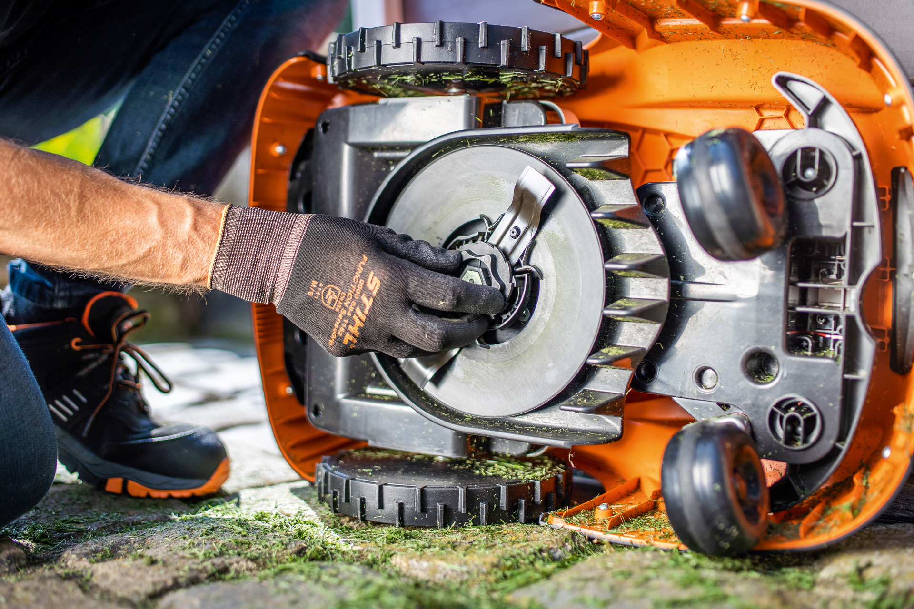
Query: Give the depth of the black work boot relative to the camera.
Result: Roughly 78.6 centimetres from the viewpoint.
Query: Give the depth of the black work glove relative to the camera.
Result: Roughly 59.5 centimetres from the viewpoint.
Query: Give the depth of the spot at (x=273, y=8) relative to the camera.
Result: Roughly 84.6 centimetres from the viewpoint.
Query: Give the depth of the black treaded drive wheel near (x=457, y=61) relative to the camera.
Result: Roughly 61.0 centimetres from the viewpoint.
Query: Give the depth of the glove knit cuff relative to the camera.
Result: Roughly 61.3 centimetres from the viewpoint.
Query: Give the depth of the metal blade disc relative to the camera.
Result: Roughly 59.8 centimetres from the viewpoint.
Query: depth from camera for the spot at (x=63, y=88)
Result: Somewhere near 81.5 centimetres.
